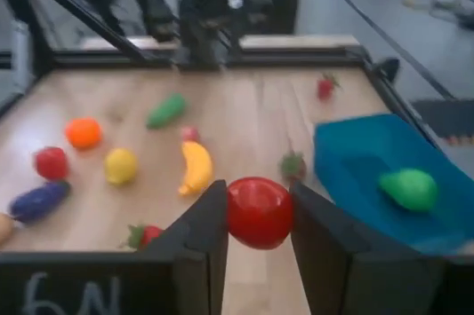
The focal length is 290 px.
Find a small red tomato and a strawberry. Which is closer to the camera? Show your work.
Small red tomato: pixel (260, 200), depth: about 9.5 cm
Strawberry: pixel (145, 233), depth: about 31.7 cm
Depths: 9.5 < 31.7
Closer to the camera: small red tomato
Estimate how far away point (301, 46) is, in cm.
69.6
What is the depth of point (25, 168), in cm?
43.5
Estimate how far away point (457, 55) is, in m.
2.580
